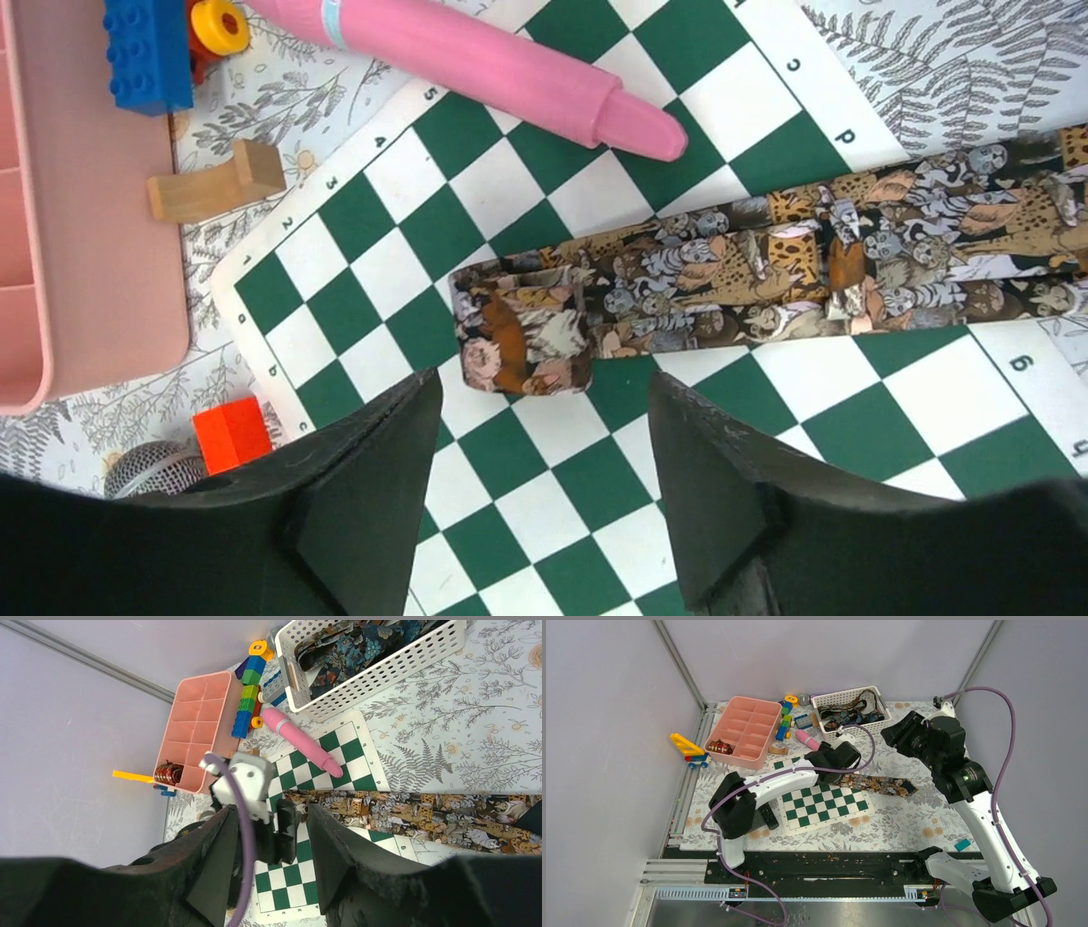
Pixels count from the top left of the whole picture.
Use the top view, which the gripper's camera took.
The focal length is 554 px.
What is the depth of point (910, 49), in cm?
21.5
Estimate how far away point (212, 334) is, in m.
0.337
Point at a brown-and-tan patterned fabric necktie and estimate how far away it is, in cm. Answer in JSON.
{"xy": [795, 263], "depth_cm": 21.8}
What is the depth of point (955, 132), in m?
0.213
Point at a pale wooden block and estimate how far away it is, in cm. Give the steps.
Position in the image: (212, 184)
Edges: (150, 206), (279, 160)
Size in the image = sqrt((279 - 150)**2 + (206 - 160)**2) = 137 px
Real size ~ 8.0 cm
Distance from the camera = focal length * real size / size in the image = 554 * 8.0 / 137 = 32.4 cm
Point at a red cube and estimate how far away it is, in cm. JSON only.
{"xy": [231, 432], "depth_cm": 30.7}
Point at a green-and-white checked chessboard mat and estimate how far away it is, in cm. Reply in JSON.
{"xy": [372, 218], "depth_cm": 29.4}
